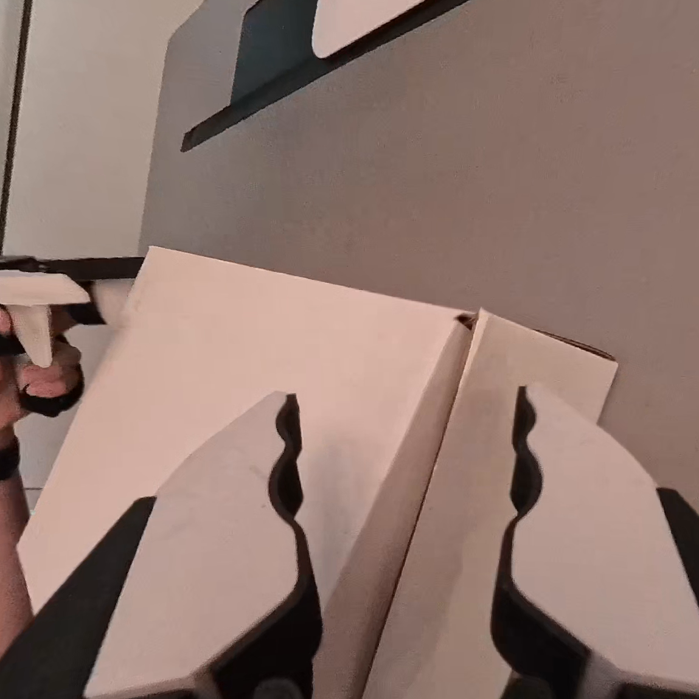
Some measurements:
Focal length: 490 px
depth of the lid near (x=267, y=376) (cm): 20.1
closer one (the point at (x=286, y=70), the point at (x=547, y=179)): point at (x=547, y=179)
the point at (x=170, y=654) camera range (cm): 6.3
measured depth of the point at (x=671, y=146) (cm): 20.3
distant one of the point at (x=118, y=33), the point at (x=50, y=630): point at (x=118, y=33)
